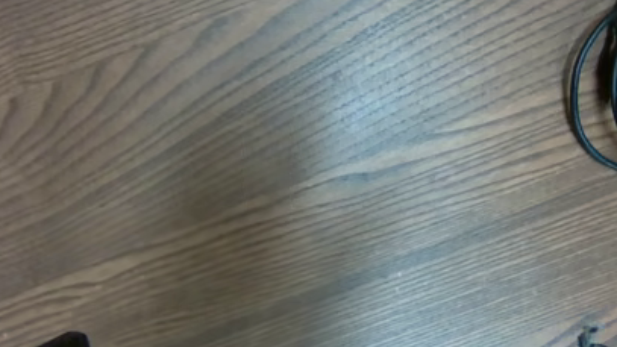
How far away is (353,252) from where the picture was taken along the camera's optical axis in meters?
0.338

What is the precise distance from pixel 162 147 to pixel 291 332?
15.4 cm

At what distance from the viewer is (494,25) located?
1.064ft

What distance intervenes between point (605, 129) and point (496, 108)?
0.259 feet

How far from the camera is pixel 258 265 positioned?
1.113 ft

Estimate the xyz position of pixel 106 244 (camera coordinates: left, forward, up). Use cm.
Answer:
(13.6, 34.0, -4.8)

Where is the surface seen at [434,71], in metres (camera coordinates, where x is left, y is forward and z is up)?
(-0.085, 0.328, 0.068)

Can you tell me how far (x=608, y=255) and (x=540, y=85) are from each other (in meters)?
0.131

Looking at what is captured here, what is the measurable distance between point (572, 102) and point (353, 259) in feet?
0.600

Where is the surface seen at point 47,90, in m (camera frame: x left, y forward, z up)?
(0.170, 0.334, 0.054)

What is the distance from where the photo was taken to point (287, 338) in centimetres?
34.3

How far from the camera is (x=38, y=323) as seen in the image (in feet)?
1.132

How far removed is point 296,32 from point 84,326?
24.7 centimetres

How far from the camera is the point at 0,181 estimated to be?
339mm

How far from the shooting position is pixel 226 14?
32.8 cm

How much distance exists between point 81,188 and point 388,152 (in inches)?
8.17

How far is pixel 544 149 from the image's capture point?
0.329 meters

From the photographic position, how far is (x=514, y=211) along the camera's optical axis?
0.333 m
